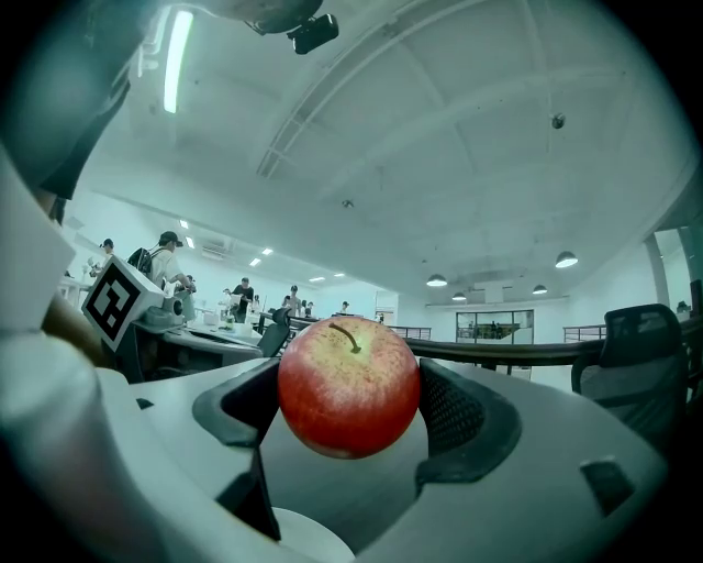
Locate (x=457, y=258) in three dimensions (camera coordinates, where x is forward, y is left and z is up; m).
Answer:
(4.773, -3.489, 0.615)

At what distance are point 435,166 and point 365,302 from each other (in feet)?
14.196

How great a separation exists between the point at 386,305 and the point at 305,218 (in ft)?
12.841

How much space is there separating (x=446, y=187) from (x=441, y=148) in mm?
841

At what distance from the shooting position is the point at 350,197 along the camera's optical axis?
3.390 metres

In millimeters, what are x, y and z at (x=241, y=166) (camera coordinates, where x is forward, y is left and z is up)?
(2384, 2009, 2062)

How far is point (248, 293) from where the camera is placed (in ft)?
12.313

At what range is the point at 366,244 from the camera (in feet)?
14.086

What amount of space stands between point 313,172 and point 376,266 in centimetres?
287.7

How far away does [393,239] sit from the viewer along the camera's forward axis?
459.1 cm

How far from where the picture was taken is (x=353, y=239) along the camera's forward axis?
4032 millimetres

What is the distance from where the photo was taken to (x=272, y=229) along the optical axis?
9.612ft

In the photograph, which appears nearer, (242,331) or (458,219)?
(242,331)

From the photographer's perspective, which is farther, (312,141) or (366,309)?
(366,309)

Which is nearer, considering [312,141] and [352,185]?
[312,141]

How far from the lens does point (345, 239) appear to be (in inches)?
153.98

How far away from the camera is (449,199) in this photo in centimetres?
290.9

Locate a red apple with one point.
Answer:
(348,386)
